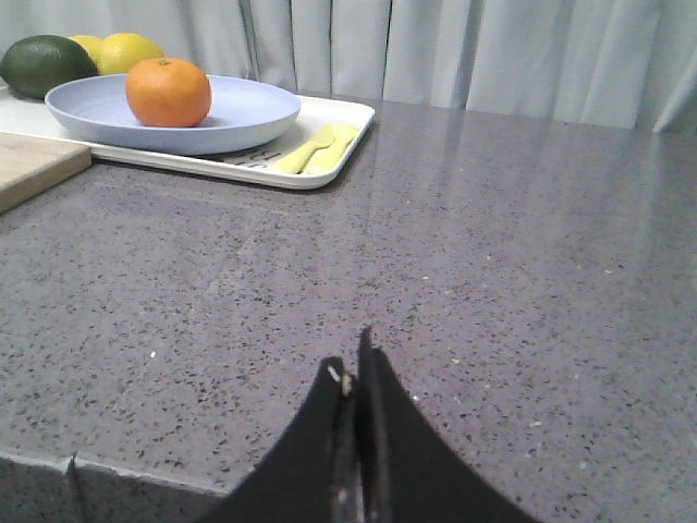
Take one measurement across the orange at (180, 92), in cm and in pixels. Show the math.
Physical size ~ 7.3 cm
Endpoints: (125, 92), (211, 92)
Size in pixels = 211 - 125 = 86 px
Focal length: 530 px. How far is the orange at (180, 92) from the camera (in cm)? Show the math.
Distance from the camera = focal length * physical size / size in pixels = 530 * 7.3 / 86 = 45.0 cm
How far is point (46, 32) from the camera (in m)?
0.780
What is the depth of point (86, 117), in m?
0.503
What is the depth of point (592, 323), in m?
0.283
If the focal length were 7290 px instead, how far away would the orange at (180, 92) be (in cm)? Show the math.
Distance from the camera = focal length * physical size / size in pixels = 7290 * 7.3 / 86 = 618.8 cm
